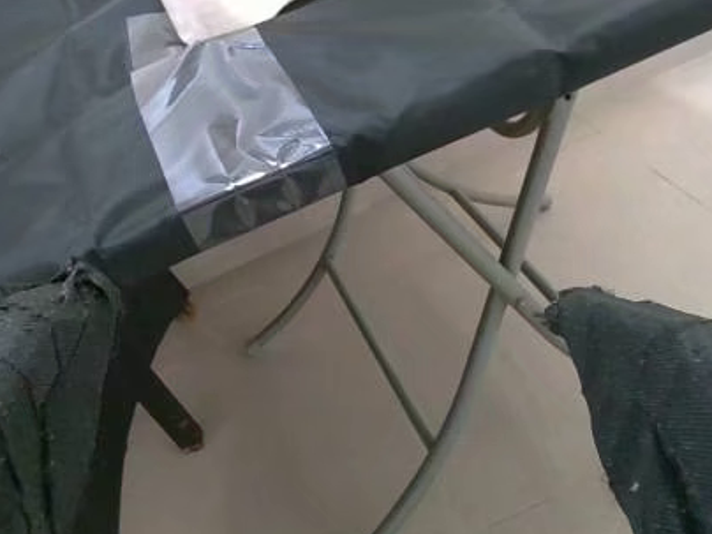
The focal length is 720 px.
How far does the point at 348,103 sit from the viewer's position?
24.1 centimetres

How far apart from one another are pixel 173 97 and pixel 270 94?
0.044 metres

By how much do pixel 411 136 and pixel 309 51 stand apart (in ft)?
0.219

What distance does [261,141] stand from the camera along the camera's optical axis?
0.776 feet

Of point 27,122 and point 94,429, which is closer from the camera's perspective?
point 94,429

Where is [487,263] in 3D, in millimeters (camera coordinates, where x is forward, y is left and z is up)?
(625, -111, 3)

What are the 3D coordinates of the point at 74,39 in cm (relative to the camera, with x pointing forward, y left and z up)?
(35.1, 14.4, 11.6)

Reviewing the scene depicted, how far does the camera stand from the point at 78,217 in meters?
0.233

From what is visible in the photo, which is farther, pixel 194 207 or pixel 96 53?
pixel 96 53

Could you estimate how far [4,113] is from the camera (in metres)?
0.311

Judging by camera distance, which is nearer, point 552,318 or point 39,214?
point 552,318

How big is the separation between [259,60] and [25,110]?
11.6 centimetres

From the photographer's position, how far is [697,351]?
0.255 ft

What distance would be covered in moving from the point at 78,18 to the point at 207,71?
144 millimetres

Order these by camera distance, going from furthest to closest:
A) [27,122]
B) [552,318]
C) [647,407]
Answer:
[27,122] > [552,318] > [647,407]

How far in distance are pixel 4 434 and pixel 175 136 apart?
20.0 centimetres

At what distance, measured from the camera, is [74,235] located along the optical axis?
8.90 inches

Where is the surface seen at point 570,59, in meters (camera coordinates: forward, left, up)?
(0.233, -0.069, 0.067)

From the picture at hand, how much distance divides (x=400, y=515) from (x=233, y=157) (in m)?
0.690

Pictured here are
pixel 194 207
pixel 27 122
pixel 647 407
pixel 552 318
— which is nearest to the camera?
pixel 647 407

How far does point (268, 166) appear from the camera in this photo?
0.226m

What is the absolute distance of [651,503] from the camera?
8.4 cm

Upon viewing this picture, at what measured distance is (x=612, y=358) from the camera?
3.65 inches
